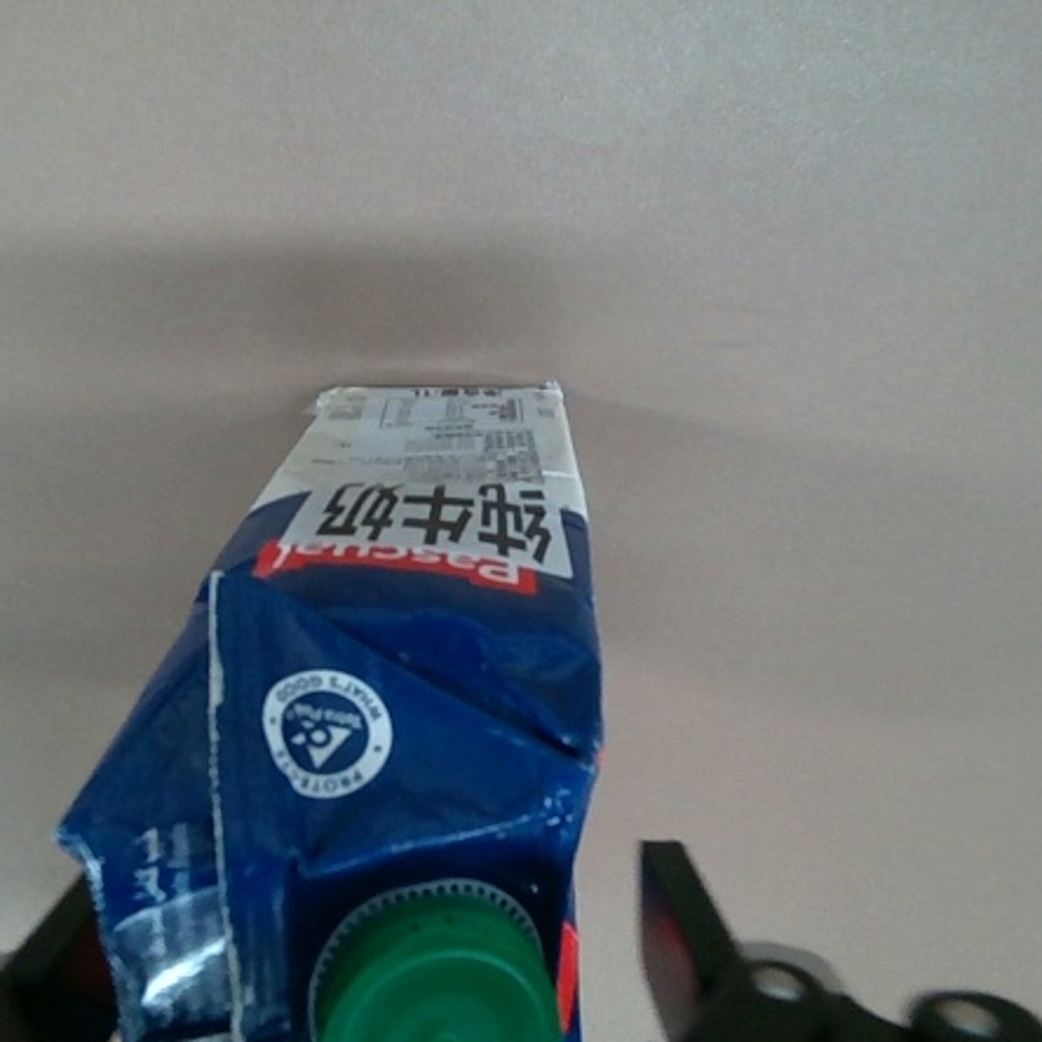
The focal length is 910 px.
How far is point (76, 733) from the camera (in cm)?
33.5
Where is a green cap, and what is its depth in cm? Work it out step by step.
Pixel: (435, 1000)
Endpoints: (317, 992), (552, 992)
Size in pixels = 552 - 317 = 235 px
True size ≈ 2.8 cm
Distance = focal length · true size / size in pixels = 910 · 2.8 / 235 = 10.8 cm
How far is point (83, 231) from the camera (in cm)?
26.9
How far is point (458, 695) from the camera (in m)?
0.118
